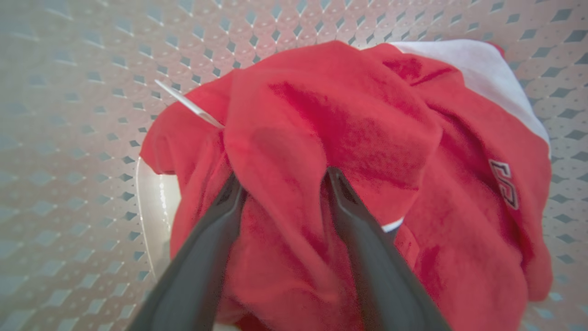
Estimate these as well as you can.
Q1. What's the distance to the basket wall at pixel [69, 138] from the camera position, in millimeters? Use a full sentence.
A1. Along the camera's viewing axis, the basket wall at pixel [69, 138] is 101 mm out.

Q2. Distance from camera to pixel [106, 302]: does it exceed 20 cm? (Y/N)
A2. N

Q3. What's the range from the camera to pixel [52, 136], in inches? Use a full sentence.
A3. Pixel [52, 136] is at a depth of 3.7 in.

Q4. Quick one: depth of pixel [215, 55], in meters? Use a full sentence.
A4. The camera sees pixel [215, 55] at a depth of 0.118 m.

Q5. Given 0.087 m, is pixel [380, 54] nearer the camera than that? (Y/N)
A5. N

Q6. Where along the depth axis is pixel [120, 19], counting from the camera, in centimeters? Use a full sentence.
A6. The camera is separated from pixel [120, 19] by 7.9 cm.

